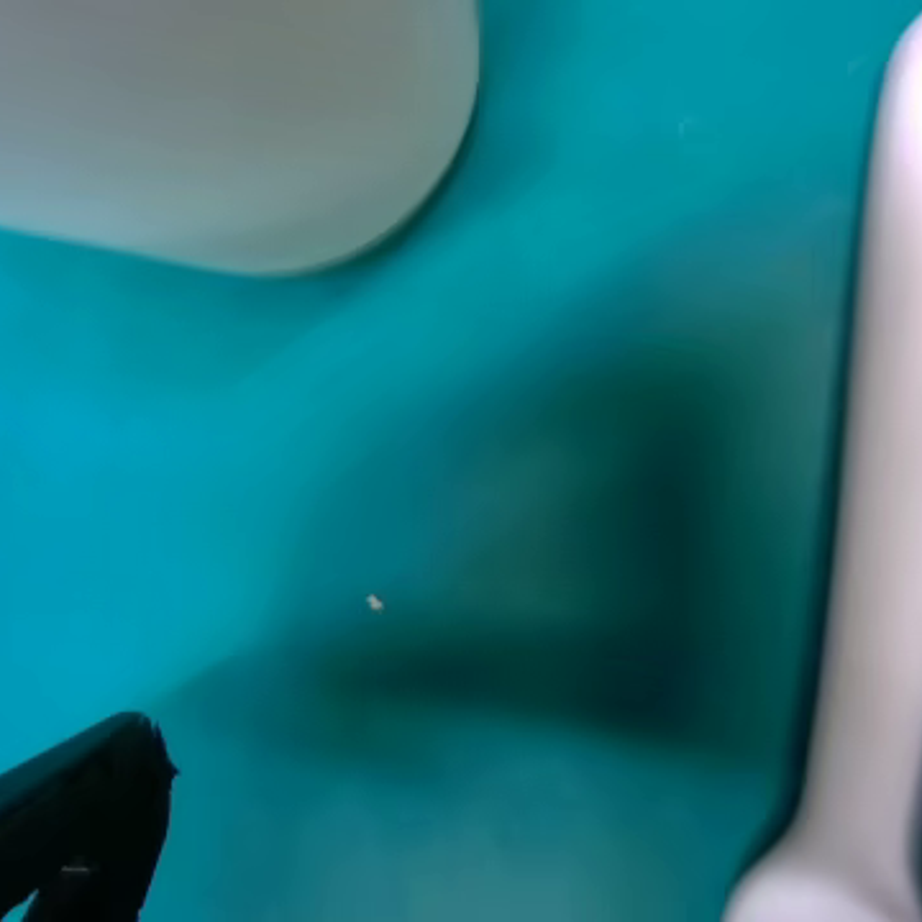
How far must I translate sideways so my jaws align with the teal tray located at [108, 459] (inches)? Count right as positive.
-2.6
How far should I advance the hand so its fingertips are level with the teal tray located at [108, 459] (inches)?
1.6
